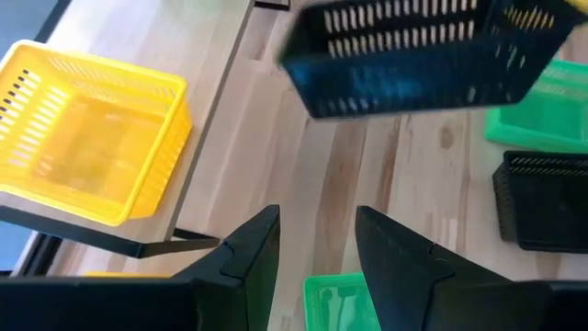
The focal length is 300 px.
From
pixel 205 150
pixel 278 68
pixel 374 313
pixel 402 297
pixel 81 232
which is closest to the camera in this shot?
pixel 402 297

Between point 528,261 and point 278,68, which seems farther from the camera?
point 278,68

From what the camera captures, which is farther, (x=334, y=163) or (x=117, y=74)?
(x=334, y=163)

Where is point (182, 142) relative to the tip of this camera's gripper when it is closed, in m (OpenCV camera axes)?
(-0.108, -0.041, 0.146)

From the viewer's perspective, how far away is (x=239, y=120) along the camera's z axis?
17.17 inches

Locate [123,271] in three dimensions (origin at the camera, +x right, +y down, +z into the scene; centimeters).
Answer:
(-22.0, 13.2, 37.6)

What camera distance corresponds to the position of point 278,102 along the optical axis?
17.44 inches

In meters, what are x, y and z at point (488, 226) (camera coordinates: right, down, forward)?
(0.244, 0.074, 0.374)

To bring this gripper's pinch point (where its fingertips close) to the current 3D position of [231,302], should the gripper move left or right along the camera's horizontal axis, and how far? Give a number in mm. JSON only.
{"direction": "left", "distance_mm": 20}

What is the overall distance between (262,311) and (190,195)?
1.167ft

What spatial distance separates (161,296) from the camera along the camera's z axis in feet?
0.111

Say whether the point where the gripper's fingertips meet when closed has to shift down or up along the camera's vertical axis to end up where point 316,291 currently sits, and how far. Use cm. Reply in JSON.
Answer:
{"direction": "down", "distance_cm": 11.5}

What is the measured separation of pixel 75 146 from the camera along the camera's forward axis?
0.265 metres

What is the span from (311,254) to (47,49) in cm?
32.6

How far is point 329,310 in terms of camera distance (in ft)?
1.101

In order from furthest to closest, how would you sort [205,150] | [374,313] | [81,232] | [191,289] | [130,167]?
[205,150], [374,313], [130,167], [81,232], [191,289]

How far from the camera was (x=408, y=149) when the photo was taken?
16.19 inches

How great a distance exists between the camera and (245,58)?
471mm

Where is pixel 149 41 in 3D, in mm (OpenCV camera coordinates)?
(-151, -130, 303)

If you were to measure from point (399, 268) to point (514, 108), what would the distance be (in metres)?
0.466

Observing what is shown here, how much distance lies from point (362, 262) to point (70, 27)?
38.6 cm

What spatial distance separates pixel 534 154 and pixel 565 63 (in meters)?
0.149

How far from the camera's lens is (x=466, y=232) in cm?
37.4

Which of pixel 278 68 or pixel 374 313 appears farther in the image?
pixel 278 68

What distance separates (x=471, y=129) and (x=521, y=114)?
0.249 ft

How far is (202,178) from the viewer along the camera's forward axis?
0.410 meters

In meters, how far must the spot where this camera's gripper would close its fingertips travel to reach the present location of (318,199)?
0.287
